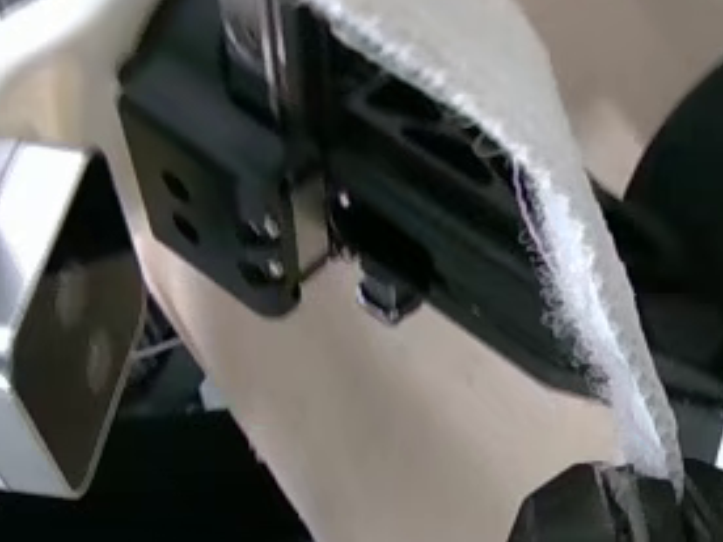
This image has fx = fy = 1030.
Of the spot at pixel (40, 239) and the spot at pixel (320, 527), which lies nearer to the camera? spot at pixel (40, 239)
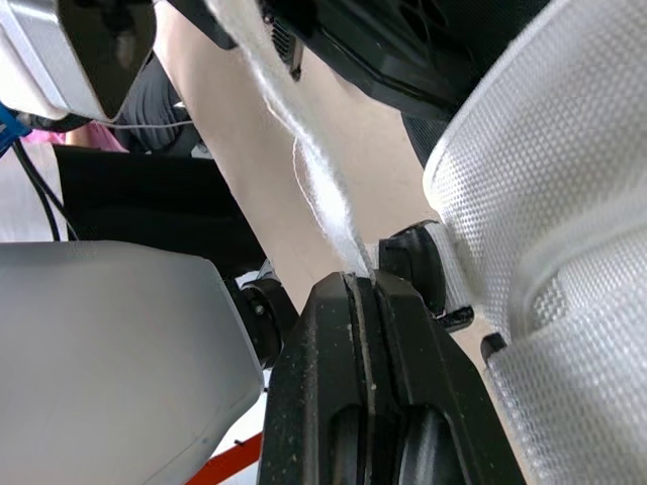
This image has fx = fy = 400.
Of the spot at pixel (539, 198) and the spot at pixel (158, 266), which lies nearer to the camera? spot at pixel (539, 198)
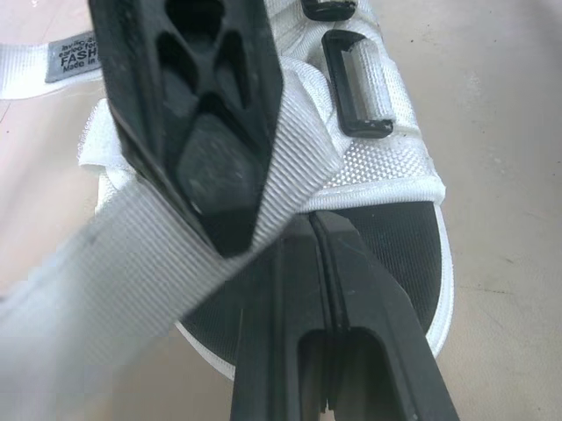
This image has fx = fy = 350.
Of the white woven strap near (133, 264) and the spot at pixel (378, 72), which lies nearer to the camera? white woven strap near (133, 264)
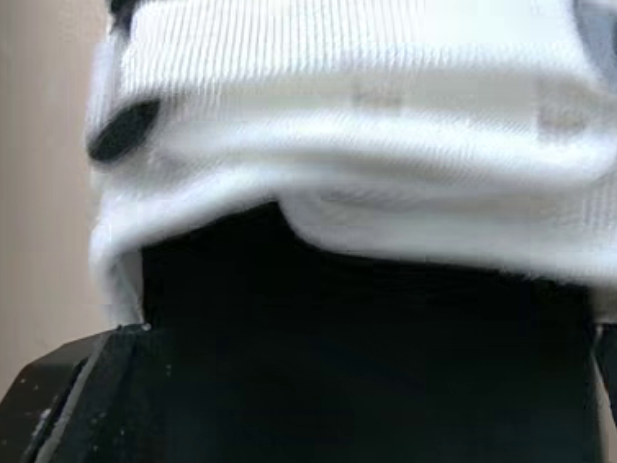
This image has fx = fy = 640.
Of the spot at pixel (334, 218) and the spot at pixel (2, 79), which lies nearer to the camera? spot at pixel (334, 218)
